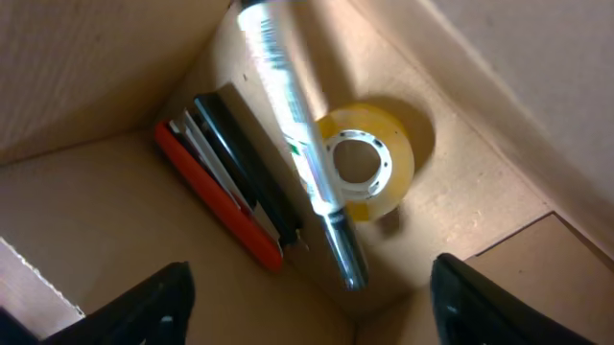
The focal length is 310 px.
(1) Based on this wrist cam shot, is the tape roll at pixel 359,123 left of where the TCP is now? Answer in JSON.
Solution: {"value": false}
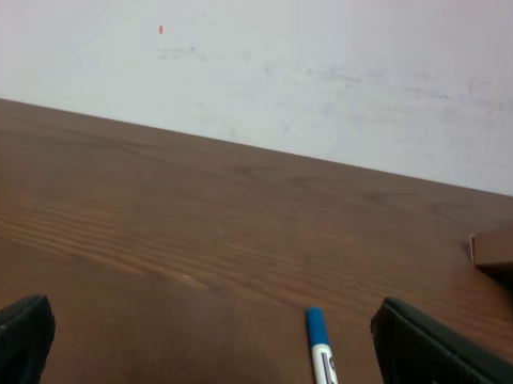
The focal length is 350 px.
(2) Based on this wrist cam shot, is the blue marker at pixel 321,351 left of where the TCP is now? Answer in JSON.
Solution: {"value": false}
